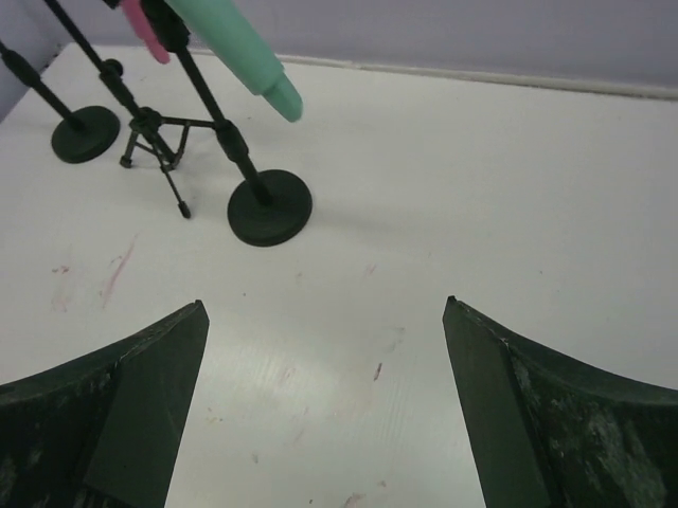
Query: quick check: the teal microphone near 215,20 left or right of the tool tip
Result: left
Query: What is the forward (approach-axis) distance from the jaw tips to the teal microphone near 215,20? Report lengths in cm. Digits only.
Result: 21.9
